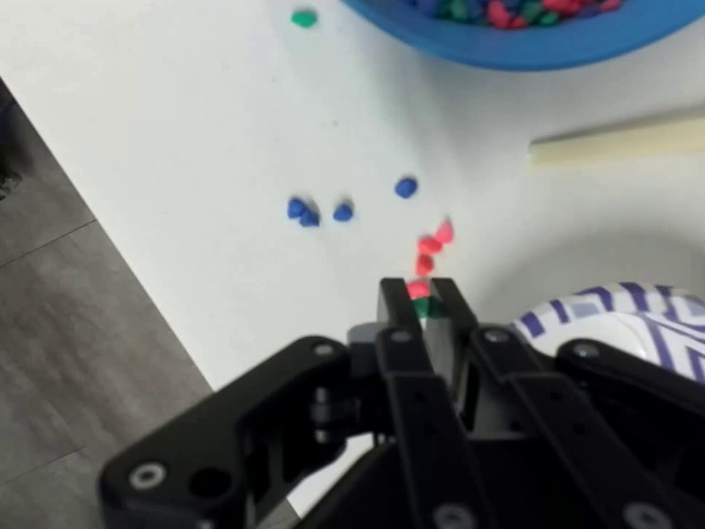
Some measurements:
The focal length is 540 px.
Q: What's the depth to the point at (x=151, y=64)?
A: 198 mm
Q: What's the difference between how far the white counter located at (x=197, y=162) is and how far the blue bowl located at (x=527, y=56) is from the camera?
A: 60 mm
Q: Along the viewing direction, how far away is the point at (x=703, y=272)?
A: 270 mm
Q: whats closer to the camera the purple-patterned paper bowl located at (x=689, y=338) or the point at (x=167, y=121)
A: the point at (x=167, y=121)
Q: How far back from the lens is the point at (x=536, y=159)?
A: 232 mm
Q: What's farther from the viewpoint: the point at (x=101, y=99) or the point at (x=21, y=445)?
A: the point at (x=21, y=445)
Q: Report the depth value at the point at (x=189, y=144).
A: 211 mm
